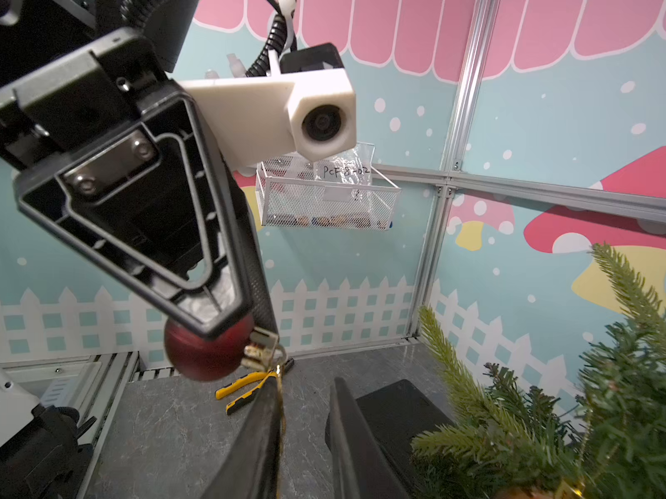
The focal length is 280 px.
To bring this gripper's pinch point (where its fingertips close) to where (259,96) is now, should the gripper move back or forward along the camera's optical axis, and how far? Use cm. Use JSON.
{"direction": "forward", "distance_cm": 3.4}

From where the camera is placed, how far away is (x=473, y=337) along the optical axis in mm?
703

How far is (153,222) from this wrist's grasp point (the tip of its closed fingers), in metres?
0.087

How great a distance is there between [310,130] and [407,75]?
2.016 feet

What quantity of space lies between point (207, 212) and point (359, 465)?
0.261 ft

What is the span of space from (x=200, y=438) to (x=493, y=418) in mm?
439

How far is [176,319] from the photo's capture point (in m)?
0.077

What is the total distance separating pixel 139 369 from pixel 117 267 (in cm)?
67.7

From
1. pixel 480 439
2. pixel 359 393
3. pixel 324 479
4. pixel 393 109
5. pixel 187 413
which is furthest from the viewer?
pixel 393 109

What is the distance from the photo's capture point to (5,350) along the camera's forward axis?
1.607 ft

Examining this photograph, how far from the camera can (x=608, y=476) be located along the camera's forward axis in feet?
0.444

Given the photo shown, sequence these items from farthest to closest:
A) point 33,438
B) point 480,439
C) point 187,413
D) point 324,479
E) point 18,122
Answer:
point 187,413
point 324,479
point 33,438
point 480,439
point 18,122

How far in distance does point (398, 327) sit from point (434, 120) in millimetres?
537

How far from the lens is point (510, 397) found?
0.235 metres

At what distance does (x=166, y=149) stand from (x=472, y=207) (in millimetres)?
724

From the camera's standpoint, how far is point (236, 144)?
0.145 m

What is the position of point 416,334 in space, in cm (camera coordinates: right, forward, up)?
(24.1, 86.2, -23.2)

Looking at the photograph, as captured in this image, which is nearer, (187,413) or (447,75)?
(187,413)

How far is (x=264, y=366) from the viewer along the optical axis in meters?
0.087

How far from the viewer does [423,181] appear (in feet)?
2.318

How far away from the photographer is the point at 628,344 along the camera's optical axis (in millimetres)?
192

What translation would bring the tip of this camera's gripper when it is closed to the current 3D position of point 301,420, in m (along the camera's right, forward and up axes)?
(-0.050, 0.414, -0.240)

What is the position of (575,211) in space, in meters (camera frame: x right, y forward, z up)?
(0.415, 0.523, 0.063)

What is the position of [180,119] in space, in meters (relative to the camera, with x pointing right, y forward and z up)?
(-0.059, 0.101, 0.047)

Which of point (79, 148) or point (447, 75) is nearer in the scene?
point (79, 148)

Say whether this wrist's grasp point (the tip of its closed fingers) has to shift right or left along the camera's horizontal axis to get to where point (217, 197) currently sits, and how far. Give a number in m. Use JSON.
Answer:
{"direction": "left", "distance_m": 0.030}
